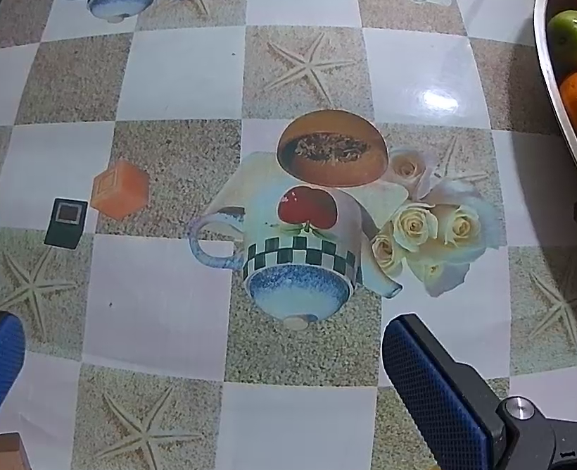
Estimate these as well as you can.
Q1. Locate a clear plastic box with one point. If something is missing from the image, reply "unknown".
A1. unknown

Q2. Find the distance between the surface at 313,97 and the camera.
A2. 214 millimeters

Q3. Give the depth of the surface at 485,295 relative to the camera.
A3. 193 millimeters

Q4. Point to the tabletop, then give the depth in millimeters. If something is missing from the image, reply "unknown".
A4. 177,71, 218 millimeters

